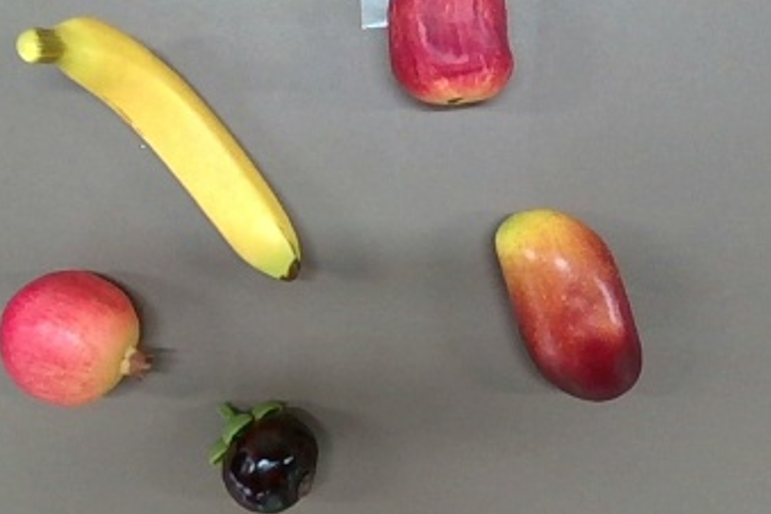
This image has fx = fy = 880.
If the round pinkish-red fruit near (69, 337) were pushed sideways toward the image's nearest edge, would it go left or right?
Left.
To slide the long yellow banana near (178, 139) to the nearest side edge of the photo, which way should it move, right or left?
Left.
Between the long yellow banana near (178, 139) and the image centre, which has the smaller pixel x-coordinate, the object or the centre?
The object.
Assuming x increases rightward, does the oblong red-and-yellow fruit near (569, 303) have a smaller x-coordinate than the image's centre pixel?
No.
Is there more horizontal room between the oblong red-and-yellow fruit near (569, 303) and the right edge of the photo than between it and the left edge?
No.
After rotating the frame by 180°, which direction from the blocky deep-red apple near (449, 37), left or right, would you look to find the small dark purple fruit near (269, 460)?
Right.
